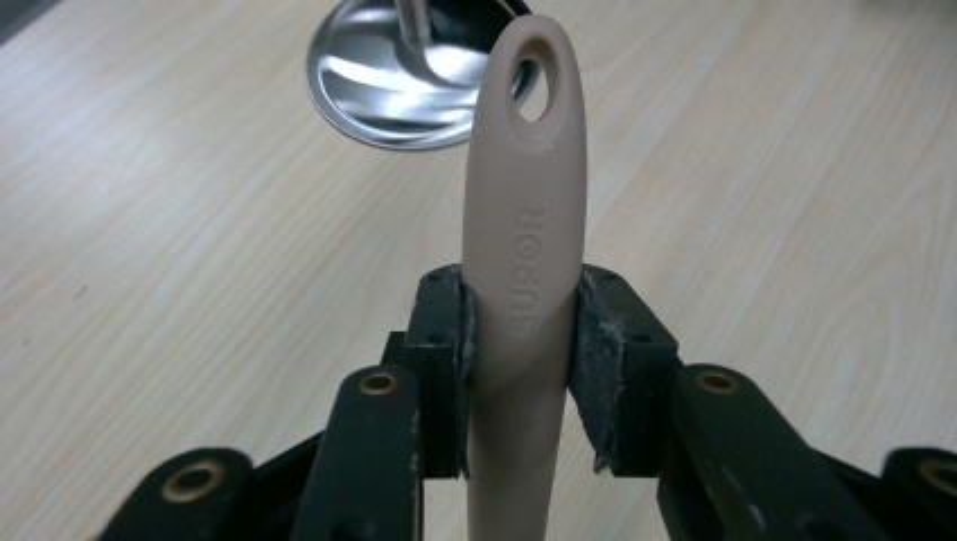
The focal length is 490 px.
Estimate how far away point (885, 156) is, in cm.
25.8
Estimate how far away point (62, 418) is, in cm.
23.0
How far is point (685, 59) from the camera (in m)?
0.292
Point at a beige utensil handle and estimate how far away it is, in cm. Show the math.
Pixel: (522, 242)
Edges: (463, 275), (575, 282)
Size in pixels = √((575 − 463)² + (282 − 275)²) = 112 px
True size ≈ 2.1 cm
Distance = focal length × true size / size in pixels = 490 × 2.1 / 112 = 9.2 cm
